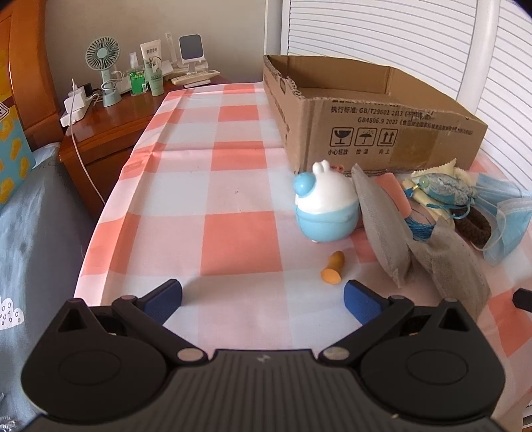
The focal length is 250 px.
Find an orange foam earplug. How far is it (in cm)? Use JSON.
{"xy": [331, 273], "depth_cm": 14.9}
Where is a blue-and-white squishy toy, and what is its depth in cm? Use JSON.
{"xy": [326, 195], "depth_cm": 15.0}
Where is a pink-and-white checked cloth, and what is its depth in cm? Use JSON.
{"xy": [198, 209], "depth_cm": 19.8}
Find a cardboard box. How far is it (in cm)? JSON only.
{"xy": [344, 111], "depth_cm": 17.5}
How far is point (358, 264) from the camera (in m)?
0.165
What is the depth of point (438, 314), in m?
0.070
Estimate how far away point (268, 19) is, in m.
0.737
